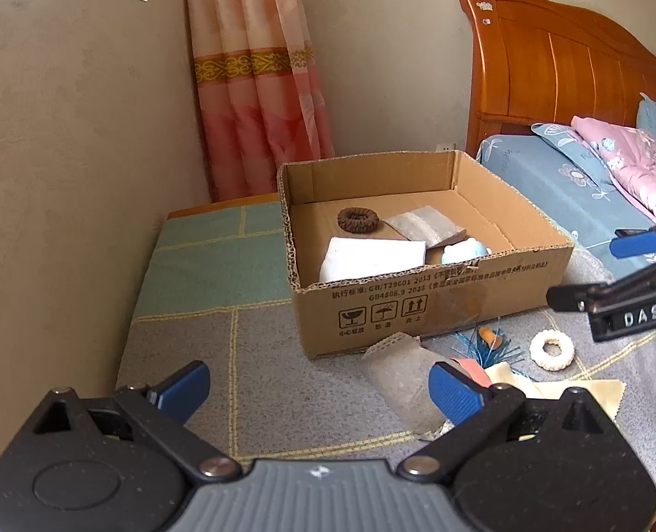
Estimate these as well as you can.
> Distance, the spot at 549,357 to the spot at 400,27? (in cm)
120.9 cm
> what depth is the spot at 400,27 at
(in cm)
100.7 cm
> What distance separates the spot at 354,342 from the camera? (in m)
0.264 m
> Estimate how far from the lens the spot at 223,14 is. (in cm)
61.0 cm
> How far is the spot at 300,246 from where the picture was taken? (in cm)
36.6 cm
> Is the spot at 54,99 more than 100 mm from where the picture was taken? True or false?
true
